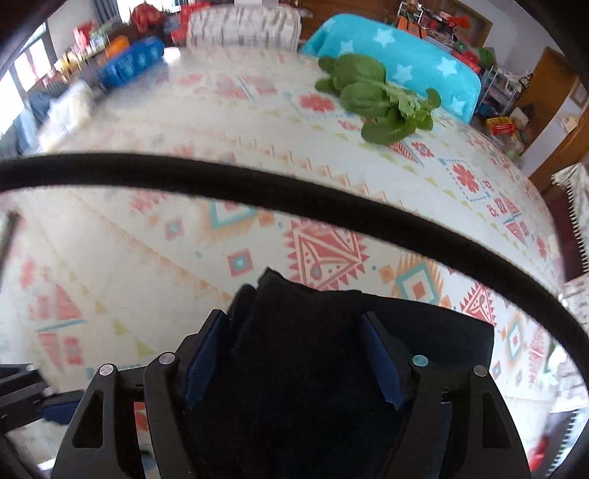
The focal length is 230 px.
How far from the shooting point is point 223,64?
321 mm

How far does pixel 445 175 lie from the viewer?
0.779ft

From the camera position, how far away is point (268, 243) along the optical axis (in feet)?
0.593

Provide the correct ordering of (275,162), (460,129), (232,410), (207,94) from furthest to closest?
1. (460,129)
2. (207,94)
3. (275,162)
4. (232,410)

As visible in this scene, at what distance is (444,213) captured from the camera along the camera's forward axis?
0.211 m

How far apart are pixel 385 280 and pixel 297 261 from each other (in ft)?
0.247

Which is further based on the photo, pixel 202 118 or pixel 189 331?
pixel 202 118

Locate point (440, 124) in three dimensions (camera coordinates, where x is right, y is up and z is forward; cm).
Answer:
(27.6, 23.8, 29.6)

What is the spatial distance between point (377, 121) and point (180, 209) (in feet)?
0.893

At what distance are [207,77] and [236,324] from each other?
1.357 feet

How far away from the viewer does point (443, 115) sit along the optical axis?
1.040 ft

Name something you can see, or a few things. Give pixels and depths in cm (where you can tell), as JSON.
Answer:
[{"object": "black cable", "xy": [295, 191]}, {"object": "black pants", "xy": [301, 332], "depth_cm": 11.8}]

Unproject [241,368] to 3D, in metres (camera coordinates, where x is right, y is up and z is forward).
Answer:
(-0.027, -0.061, 0.108)

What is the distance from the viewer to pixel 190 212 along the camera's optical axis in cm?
18.6

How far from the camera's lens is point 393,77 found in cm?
38.4

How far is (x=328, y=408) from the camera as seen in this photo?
0.328 feet

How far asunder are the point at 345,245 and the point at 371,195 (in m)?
0.066

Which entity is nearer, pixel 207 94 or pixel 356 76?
pixel 356 76
